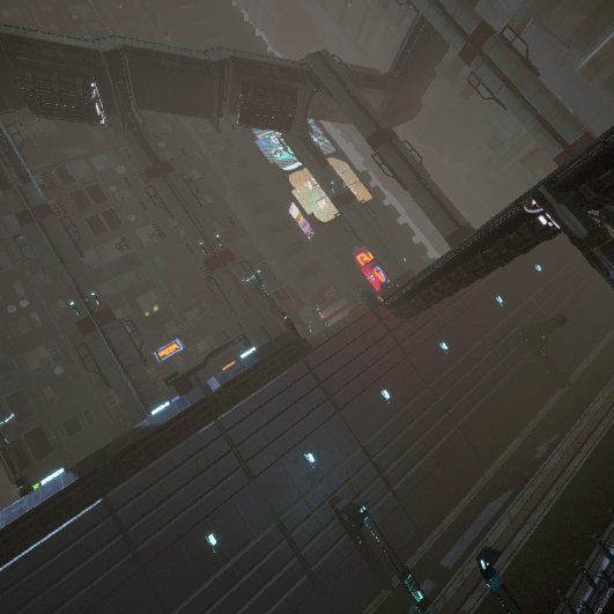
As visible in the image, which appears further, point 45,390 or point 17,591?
point 45,390

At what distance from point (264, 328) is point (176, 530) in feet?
43.8

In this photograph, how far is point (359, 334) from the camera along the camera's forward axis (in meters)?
23.9

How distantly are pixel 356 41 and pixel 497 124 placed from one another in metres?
33.6

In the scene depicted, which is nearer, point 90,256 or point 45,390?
point 45,390

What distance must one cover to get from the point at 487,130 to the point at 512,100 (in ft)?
73.1

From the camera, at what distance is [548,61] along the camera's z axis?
102ft

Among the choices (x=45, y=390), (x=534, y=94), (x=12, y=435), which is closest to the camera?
(x=534, y=94)

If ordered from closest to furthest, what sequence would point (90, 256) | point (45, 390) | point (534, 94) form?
point (534, 94) < point (45, 390) < point (90, 256)

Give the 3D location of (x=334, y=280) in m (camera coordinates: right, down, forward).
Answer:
(3.00, -2.99, 39.98)

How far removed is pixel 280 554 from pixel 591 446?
16628 mm

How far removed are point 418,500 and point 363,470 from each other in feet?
12.2

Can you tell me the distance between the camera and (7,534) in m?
17.0

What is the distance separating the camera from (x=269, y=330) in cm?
2718

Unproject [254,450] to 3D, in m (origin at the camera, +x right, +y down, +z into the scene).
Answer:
(-2.79, 7.63, 20.19)

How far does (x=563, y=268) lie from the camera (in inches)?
1211

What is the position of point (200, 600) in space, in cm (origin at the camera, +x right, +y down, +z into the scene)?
(-489, 1343, 1760)

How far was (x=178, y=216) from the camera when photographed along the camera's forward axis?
28075 mm

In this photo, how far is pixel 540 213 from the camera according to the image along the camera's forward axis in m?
14.5

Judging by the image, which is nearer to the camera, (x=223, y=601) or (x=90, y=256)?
(x=223, y=601)

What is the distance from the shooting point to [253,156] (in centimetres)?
4060

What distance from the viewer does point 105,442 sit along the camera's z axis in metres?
28.2

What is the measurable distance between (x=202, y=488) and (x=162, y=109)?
27.4 metres
